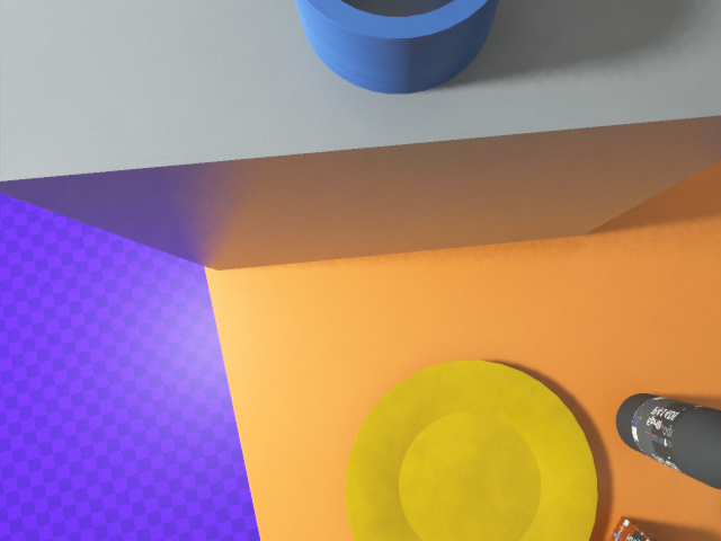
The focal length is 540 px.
Query: Identify the one closer to the camera: the spot at pixel (490,410) or the spot at pixel (51,203).
Result: spot at pixel (51,203)
Query: Identify the one closer to the camera: the spot at pixel (393,512) or the spot at pixel (42,223).
Result: spot at pixel (393,512)
Query: Identify the one closer to the camera: the spot at pixel (193,331) or the spot at pixel (363,517).
Result: spot at pixel (363,517)
Query: Give me the range from the camera to the spot at pixel (462,234). [mm]
Result: 500
Query: Not the pixel distance, the real one: how far is the spot at pixel (42,223) from the spot at pixel (490,410) (mm)?
Result: 1345
Query: What is the distance between the spot at pixel (363,517) and the spot at pixel (193,331), measured point to point (mm)?
Result: 967
